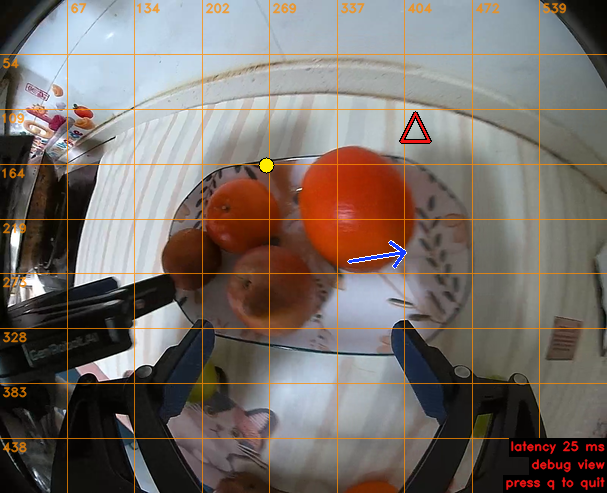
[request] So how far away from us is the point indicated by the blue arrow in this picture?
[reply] 7.0 inches.
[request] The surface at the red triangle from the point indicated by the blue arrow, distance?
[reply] 5.4 inches.
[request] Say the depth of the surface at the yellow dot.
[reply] 7.8 inches.
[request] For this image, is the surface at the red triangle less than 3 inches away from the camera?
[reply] No.
